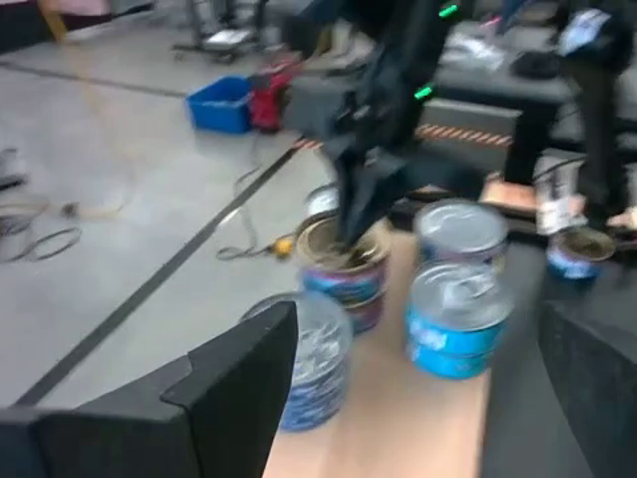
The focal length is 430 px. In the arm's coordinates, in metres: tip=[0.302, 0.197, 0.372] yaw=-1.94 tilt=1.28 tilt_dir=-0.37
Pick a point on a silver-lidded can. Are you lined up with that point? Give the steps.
Silver-lidded can: at (461, 227)
Where the gripper would land if lowered vertically: below the image
Offset right in the image ≈ 0.068 m
Offset up in the image ≈ 0.275 m
Image right, in the arm's axes = (cos(yaw), sin(yaw)) = (cos(-1.94), sin(-1.94)) = (-0.361, -0.933)
Image up, in the arm's axes = (-sin(yaw), cos(yaw)) = (0.933, -0.361)
Move = offset right × image right + offset up × image up = 0.068 × (-0.361, -0.933) + 0.275 × (0.933, -0.361) = (0.232, -0.163) m
Goal = tip + move = (0.302, 0.197) + (0.232, -0.163) = (0.534, 0.034) m
Distance to move = √(0.232² + (-0.163)²) = 0.284 m
Lined up (within 0.02 m)? 0.284 ≥ 0.02, so no
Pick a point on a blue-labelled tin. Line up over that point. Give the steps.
Blue-labelled tin: at (461, 300)
Where the gripper would land if lowered vertically: below the image
Offset right in the image ≈ 0.054 m
Offset up in the image ≈ 0.179 m
Image right, in the arm's axes = (cos(yaw), sin(yaw)) = (cos(-1.94), sin(-1.94)) = (-0.361, -0.933)
Image up, in the arm's axes = (-sin(yaw), cos(yaw)) = (0.933, -0.361)
Move = offset right × image right + offset up × image up = 0.054 × (-0.361, -0.933) + 0.179 × (0.933, -0.361) = (0.148, -0.115) m
Goal = tip + move = (0.302, 0.197) + (0.148, -0.115) = (0.450, 0.082) m
Distance to move = √(0.148² + (-0.115)²) = 0.187 m
Already lined up (within 0.02 m)? 0.187 ≥ 0.02, so no
